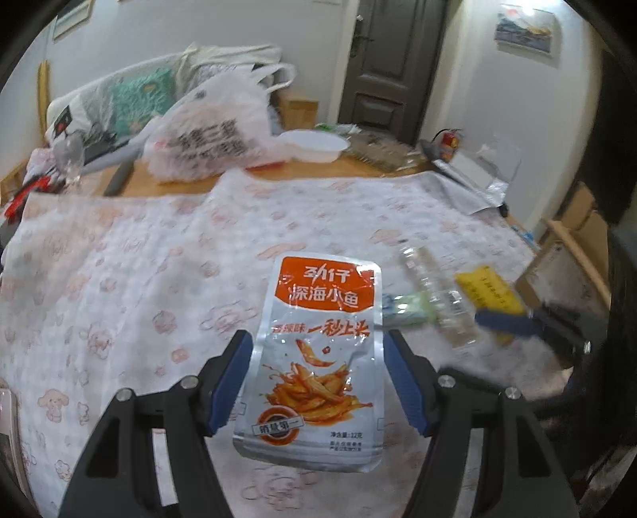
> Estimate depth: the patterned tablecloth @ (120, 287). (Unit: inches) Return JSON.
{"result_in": 7.1}
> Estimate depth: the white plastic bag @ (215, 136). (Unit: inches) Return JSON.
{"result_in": 11.1}
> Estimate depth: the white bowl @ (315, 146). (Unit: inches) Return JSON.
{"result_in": 17.8}
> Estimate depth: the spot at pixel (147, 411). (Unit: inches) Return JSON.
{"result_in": 2.3}
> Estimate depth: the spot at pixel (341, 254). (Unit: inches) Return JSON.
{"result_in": 10.4}
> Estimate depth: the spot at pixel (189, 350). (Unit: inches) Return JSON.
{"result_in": 6.4}
